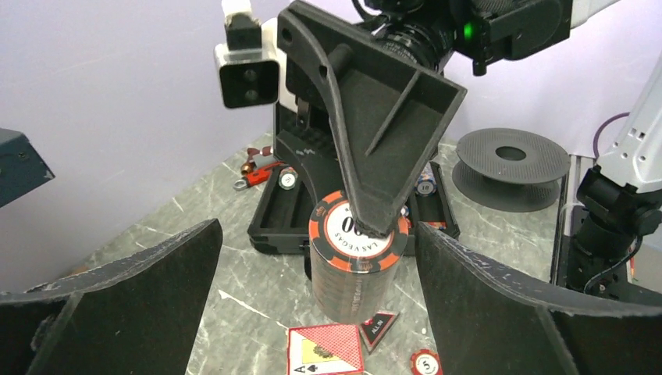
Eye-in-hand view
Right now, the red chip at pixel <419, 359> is 35cm from the gripper tips.
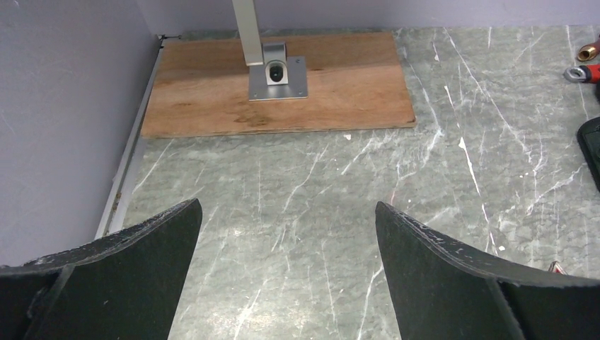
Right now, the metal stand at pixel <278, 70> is 38cm from the gripper tips.
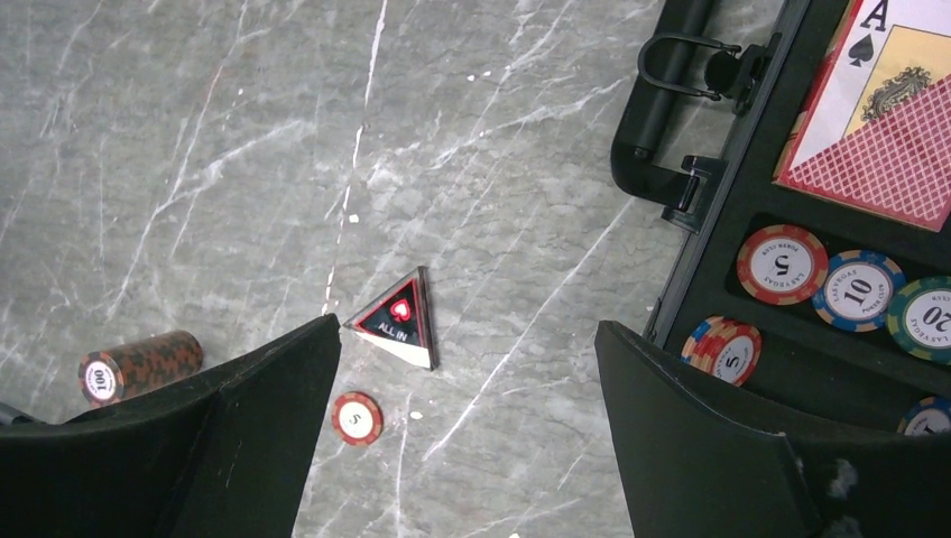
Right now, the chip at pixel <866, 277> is 20cm from the gripper tips.
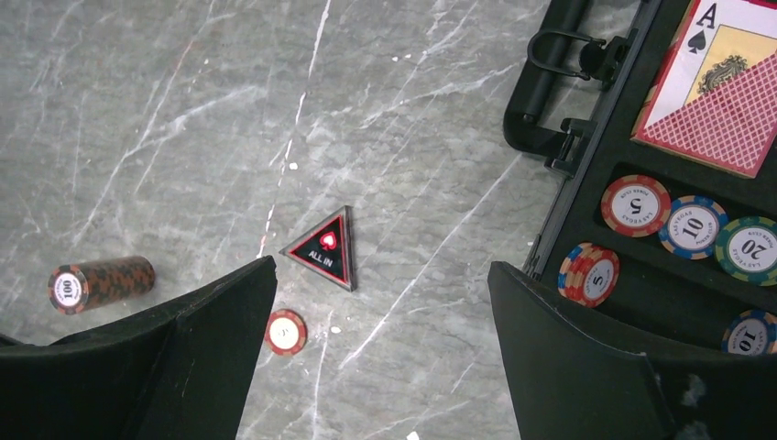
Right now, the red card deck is 21cm from the gripper tips.
